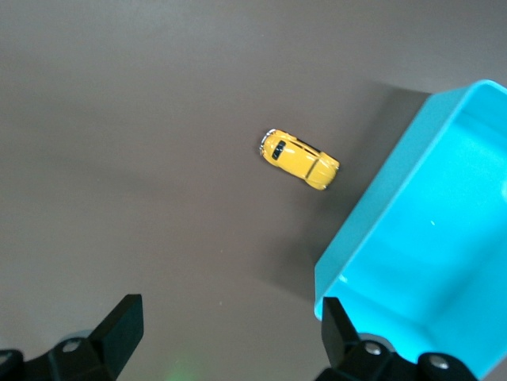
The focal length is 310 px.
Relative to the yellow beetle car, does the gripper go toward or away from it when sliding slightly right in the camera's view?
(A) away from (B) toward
B
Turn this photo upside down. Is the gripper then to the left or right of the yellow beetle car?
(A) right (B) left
A
